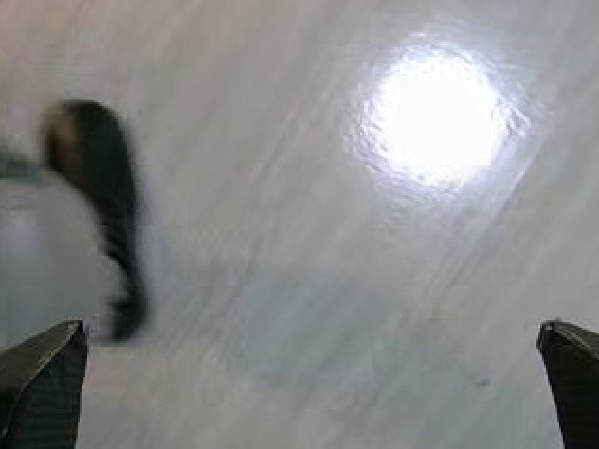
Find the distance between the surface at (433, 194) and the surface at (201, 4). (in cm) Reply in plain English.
Straight-line distance, the surface at (433, 194) to the surface at (201, 4): 23.6 centimetres.
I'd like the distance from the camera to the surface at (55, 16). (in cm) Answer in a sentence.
The range from the camera to the surface at (55, 16) is 57.2 centimetres.
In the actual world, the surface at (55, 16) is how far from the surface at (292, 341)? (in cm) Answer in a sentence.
A string stretched from the surface at (55, 16) to the surface at (292, 341) would measure 31.7 centimetres.
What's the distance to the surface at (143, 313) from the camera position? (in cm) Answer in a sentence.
The camera sees the surface at (143, 313) at a depth of 62.6 centimetres.
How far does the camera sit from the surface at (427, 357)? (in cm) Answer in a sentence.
The surface at (427, 357) sits 64.8 centimetres from the camera.
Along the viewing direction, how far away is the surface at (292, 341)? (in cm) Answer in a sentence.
The photo places the surface at (292, 341) at a depth of 63.6 centimetres.
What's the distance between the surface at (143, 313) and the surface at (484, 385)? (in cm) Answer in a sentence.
As the crow flies, the surface at (143, 313) to the surface at (484, 385) is 29.4 centimetres.
